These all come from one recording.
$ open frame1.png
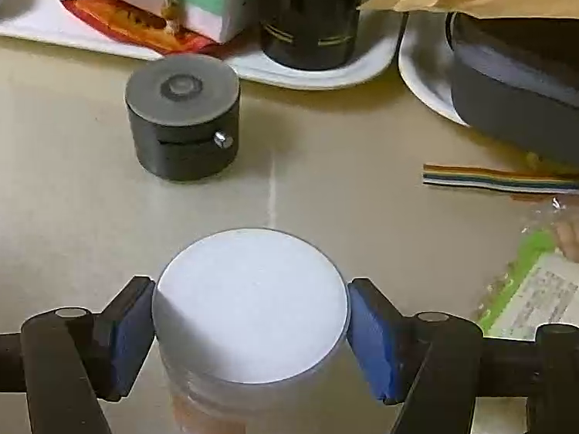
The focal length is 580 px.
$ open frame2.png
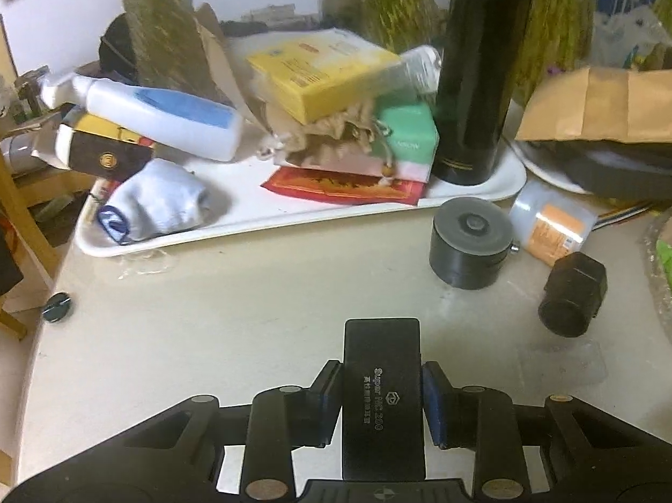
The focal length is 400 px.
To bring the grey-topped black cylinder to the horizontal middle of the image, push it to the left.
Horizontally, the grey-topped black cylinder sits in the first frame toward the left.
